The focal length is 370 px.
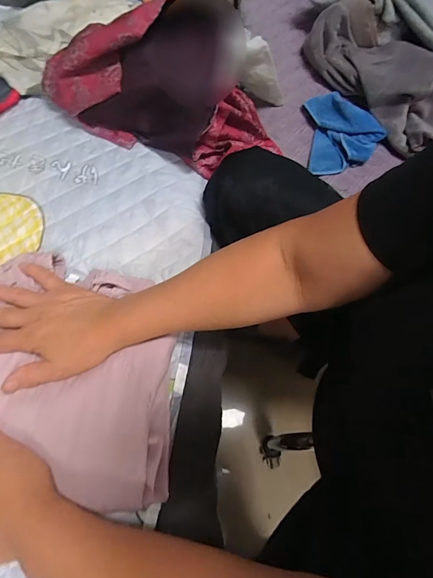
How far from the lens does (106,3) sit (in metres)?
0.672

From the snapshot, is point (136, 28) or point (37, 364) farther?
point (136, 28)

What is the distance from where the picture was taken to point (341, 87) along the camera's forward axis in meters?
0.637

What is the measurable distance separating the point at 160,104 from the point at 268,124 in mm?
229

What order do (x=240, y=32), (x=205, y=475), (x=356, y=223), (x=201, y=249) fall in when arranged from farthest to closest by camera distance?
(x=240, y=32), (x=201, y=249), (x=205, y=475), (x=356, y=223)

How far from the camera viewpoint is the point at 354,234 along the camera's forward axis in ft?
0.978

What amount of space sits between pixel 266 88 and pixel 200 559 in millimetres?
666

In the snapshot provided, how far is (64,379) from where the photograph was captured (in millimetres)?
414

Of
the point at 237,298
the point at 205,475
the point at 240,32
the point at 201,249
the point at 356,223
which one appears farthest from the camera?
the point at 240,32

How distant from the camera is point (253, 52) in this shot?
0.578 m

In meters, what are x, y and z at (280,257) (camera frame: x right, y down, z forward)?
(0.065, -0.034, 0.368)

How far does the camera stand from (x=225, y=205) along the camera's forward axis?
501 millimetres

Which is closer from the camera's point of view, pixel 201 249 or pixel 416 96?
pixel 201 249

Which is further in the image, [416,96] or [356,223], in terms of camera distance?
[416,96]

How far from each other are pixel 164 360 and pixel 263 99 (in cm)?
52.3

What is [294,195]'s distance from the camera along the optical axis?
470 millimetres

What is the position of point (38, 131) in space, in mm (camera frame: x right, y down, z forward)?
(-293, -262, 593)

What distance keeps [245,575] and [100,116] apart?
22.80 inches

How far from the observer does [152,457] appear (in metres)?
0.387

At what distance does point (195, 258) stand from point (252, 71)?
36.7 centimetres

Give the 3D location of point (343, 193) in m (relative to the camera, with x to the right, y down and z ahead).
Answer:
(0.219, -0.167, 0.612)

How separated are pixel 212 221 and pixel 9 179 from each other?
12.37 inches

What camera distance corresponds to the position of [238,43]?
0.563 meters
